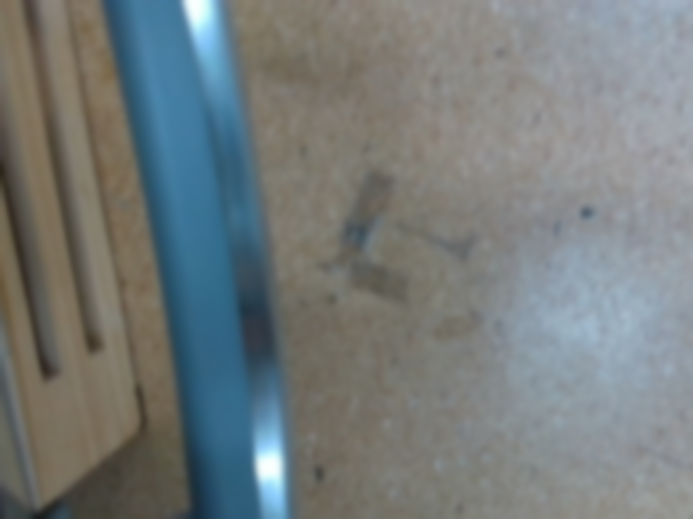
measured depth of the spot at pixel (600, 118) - 215 millimeters
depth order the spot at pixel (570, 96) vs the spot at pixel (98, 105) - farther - The spot at pixel (98, 105)
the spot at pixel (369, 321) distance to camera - 257 millimeters
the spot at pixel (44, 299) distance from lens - 246 millimeters
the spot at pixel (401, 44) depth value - 228 millimeters
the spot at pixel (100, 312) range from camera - 275 millimeters
